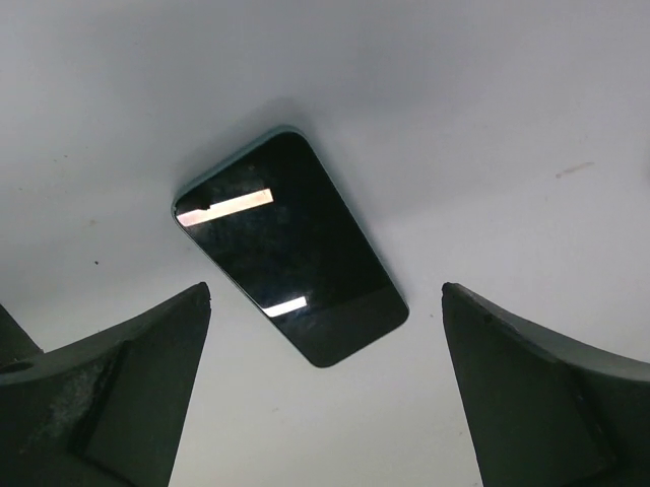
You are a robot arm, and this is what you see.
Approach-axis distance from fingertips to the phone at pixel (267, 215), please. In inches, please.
2.0 in

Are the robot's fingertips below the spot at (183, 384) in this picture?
no

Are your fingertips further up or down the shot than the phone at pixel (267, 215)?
down

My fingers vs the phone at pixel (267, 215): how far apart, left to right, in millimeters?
27 mm to the left

